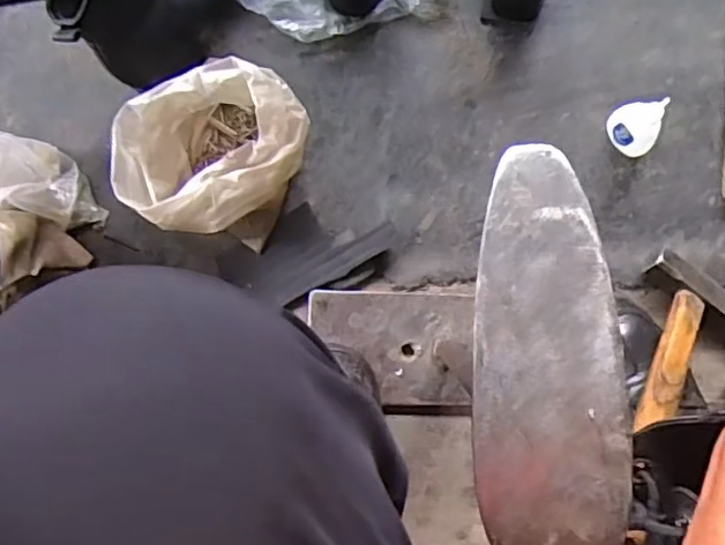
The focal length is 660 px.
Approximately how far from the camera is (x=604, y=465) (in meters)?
0.236

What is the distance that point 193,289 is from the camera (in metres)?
0.213

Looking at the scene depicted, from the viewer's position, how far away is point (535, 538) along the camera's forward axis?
0.772 feet

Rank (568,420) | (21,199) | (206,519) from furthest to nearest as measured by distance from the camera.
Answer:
(21,199) → (568,420) → (206,519)

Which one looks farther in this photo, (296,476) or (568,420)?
(568,420)

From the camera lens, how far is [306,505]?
18.2cm

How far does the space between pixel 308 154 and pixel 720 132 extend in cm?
35.4

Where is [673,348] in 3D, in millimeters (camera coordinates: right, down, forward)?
(238, 58, 508)

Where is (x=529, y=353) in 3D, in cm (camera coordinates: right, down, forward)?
(6.0, 2.9, 24.1)

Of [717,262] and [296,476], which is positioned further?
[717,262]

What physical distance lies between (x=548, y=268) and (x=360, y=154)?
1.181ft

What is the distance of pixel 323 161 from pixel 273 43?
0.114m

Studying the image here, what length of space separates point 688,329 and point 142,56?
48.7 cm

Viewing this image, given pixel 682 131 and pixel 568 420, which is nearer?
pixel 568 420

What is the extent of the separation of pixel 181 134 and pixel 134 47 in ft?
0.259

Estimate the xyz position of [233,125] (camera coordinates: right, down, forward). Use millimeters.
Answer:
(-112, -128, 580)

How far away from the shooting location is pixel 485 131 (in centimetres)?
58.0

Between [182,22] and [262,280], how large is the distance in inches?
8.98

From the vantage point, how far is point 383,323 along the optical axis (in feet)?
1.896

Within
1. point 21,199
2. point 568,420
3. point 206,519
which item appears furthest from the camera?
point 21,199

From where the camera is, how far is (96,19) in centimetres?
49.8

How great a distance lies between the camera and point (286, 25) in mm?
576

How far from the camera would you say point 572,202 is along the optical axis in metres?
0.253
